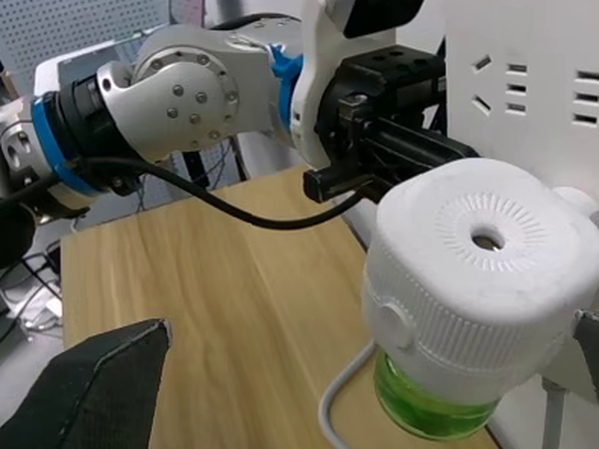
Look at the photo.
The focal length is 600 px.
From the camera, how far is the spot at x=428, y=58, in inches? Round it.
10 inches
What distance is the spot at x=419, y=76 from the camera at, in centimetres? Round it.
25 centimetres
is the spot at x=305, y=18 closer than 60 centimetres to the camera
yes
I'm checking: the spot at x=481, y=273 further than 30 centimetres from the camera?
no
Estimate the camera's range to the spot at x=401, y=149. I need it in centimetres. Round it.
23 centimetres
